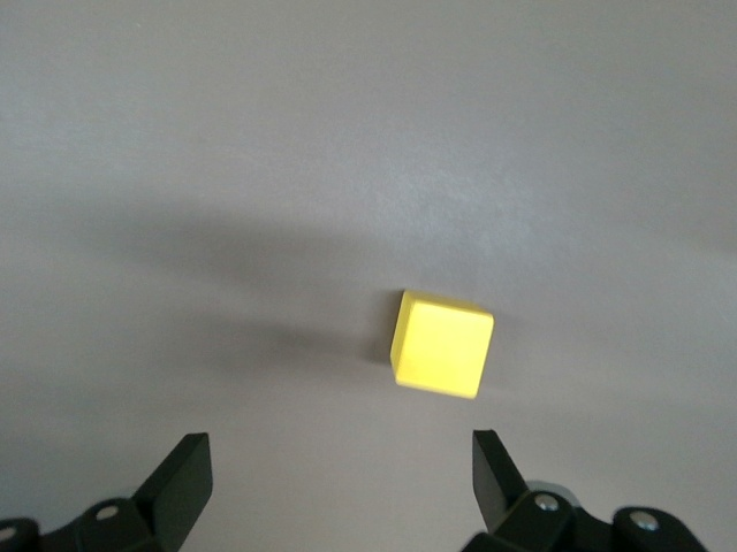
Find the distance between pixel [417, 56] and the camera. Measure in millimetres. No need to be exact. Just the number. 277
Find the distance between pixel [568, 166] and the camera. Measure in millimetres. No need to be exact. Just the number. 288
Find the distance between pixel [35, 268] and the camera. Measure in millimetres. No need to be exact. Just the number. 287
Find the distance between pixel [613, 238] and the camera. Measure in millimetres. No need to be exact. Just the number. 295
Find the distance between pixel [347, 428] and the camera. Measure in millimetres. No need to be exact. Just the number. 306
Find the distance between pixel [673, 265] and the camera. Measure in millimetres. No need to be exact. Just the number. 298
